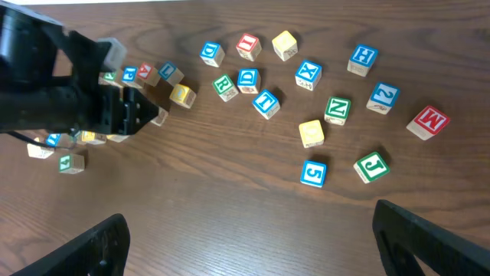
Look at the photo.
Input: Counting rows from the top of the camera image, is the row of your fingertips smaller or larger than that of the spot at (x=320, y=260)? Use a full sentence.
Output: The row number is smaller for the fingertips.
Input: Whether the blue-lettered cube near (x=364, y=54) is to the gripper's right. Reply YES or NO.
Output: YES
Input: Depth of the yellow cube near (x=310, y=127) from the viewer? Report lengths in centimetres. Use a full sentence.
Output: The distance from the camera to the yellow cube near (x=310, y=127) comes out to 35.6 cm.
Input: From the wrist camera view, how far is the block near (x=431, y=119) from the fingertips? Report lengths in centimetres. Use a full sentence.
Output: Distance from the claw tips to the block near (x=431, y=119) is estimated at 33.4 cm.
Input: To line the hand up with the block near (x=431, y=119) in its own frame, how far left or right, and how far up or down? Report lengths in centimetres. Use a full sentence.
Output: To line the gripper up with the block near (x=431, y=119) in its own frame, it should move 24.1 cm to the right and 4.1 cm down.
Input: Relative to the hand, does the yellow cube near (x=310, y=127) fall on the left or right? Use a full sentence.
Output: With respect to the fingers, the yellow cube near (x=310, y=127) is located on the right.
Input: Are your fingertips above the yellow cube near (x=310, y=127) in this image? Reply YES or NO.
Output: NO.
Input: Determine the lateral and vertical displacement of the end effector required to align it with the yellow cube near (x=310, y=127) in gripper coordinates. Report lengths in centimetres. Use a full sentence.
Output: To center the yellow cube near (x=310, y=127) on the tool axis, the gripper moves 9.5 cm to the right and 6.5 cm down.
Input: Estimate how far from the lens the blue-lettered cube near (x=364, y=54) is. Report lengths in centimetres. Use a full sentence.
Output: The blue-lettered cube near (x=364, y=54) is at a depth of 36.3 cm.
